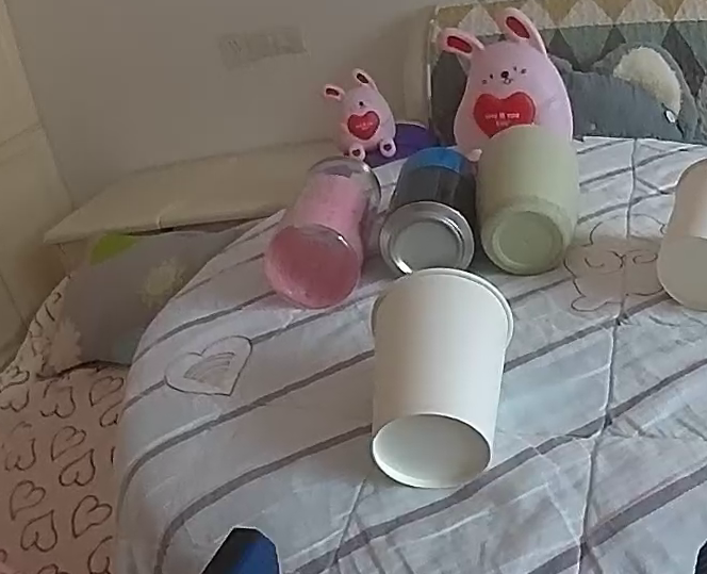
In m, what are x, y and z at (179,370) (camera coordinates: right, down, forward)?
(-0.119, 0.053, 0.432)

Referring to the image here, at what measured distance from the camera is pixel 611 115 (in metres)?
1.022

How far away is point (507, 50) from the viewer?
0.577m

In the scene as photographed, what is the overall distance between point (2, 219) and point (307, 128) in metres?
1.069

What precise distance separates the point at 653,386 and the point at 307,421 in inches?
7.22

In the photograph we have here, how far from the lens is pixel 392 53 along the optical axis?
1508 mm

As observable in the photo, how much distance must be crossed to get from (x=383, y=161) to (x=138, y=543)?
90.8 cm

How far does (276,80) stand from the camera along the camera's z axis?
166.7cm

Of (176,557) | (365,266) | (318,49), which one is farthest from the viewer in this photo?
(318,49)

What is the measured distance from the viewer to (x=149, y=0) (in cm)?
167.3

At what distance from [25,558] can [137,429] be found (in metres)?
0.754

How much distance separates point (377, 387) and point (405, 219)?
0.164m

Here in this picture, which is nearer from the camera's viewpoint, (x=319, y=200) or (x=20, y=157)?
(x=319, y=200)

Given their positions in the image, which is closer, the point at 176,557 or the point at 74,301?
the point at 176,557

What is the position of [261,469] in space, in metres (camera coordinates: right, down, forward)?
(-0.049, 0.091, 0.326)

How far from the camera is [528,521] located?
25.2 cm

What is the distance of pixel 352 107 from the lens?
1157 millimetres

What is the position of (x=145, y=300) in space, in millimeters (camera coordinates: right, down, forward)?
(-430, 20, 1308)

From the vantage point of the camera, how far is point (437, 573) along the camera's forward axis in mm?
244

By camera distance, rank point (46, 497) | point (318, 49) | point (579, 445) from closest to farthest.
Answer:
point (579, 445)
point (46, 497)
point (318, 49)

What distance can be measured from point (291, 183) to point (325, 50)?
1.198 feet

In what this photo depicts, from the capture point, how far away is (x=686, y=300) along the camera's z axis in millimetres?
351

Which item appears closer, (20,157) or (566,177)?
(566,177)
